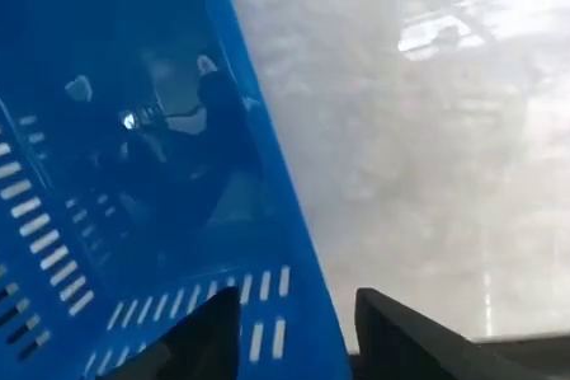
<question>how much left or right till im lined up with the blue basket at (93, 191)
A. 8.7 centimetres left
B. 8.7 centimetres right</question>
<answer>A.</answer>
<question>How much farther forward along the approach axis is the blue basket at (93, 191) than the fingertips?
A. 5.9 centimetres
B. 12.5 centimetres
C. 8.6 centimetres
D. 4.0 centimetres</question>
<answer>C.</answer>
